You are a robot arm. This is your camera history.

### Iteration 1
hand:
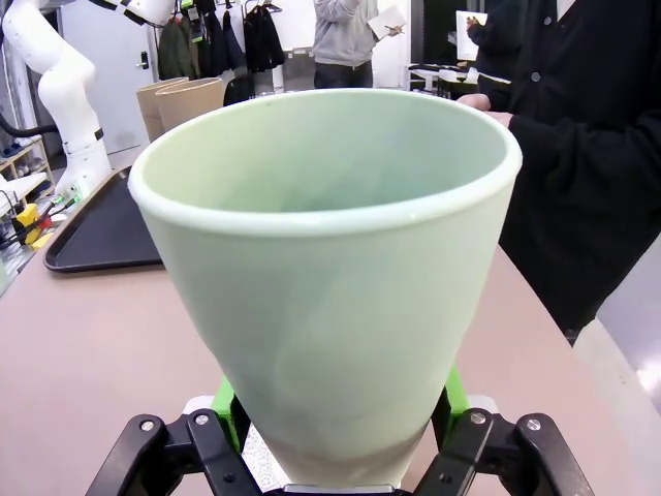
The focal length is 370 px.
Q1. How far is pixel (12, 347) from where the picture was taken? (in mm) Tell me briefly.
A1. Estimated at 270 millimeters.

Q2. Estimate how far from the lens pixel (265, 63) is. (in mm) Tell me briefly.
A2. I'd say 3610 millimeters.

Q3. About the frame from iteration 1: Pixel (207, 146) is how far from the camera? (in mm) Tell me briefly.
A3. It's roughly 94 millimeters from the lens.


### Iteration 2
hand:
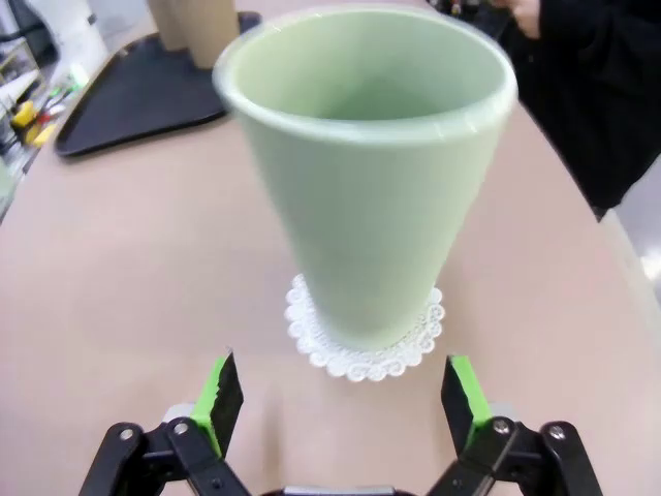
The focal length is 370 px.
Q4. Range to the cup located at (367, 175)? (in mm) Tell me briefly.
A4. I'd estimate 87 millimeters.

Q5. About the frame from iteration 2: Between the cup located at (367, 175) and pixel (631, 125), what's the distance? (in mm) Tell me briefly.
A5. 506 millimeters or so.

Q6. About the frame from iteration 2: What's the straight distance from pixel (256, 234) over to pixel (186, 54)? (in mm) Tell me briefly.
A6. Straight line: 379 millimeters.


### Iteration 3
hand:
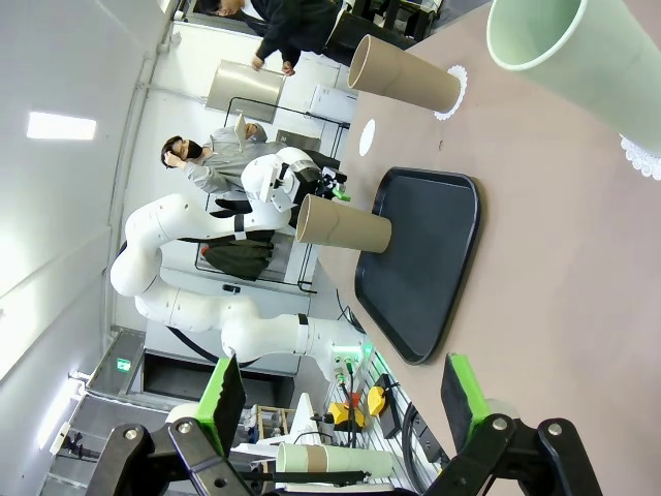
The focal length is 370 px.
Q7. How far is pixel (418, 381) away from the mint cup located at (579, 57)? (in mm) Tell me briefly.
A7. Looks like 439 millimeters.

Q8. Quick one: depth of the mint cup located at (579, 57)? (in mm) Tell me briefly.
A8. Close to 136 millimeters.

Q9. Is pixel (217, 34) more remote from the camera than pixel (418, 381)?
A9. Yes


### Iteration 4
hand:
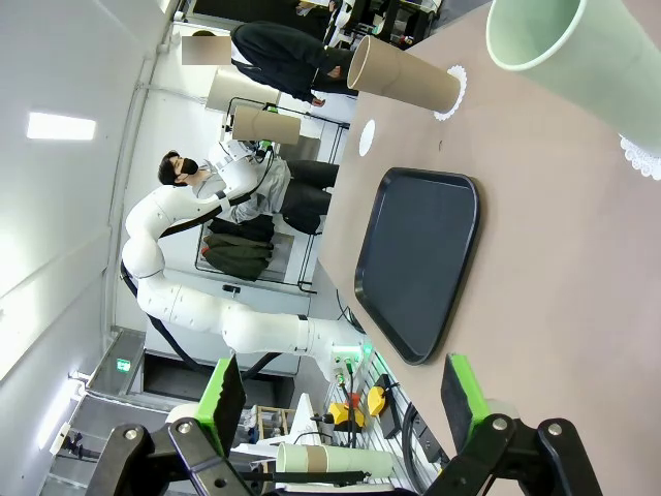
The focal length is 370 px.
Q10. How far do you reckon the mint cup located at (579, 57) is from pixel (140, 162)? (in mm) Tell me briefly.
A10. roughly 4417 millimeters

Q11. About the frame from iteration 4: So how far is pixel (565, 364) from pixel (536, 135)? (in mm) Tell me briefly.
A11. Straight line: 236 millimeters.

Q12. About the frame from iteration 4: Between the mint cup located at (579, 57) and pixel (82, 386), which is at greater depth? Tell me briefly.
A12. It's pixel (82, 386).

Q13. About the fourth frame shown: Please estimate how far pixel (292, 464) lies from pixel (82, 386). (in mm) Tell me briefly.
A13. ~3687 millimeters

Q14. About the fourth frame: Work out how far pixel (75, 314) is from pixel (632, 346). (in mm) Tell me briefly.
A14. It's about 4097 millimeters.

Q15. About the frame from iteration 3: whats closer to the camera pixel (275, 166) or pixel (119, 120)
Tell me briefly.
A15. pixel (275, 166)

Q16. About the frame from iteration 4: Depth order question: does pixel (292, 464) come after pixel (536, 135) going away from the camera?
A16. Yes

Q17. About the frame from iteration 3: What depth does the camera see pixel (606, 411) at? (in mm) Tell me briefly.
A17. Roughly 215 millimeters from the viewpoint.

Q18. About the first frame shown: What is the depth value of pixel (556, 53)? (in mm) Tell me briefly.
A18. 419 millimeters.

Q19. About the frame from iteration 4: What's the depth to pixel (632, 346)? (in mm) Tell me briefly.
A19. Maybe 208 millimeters.

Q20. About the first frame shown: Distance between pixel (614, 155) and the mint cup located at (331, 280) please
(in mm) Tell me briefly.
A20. I get 479 millimeters.

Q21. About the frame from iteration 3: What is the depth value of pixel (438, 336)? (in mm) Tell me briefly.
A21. I'd estimate 445 millimeters.

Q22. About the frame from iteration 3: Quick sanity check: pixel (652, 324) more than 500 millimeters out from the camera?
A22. No

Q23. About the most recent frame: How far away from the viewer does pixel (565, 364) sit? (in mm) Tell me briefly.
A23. About 268 millimeters from the camera.

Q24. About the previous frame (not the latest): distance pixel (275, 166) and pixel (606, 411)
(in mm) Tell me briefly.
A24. approx 696 millimeters

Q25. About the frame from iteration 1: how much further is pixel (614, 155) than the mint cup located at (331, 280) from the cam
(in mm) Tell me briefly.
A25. By about 303 millimeters.

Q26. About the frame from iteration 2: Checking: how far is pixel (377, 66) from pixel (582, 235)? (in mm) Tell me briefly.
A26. Roughly 221 millimeters.

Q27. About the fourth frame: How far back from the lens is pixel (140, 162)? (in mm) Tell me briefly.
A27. Its depth is about 3781 millimeters.

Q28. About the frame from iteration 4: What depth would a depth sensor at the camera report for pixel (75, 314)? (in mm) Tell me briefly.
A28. 3144 millimeters or so.

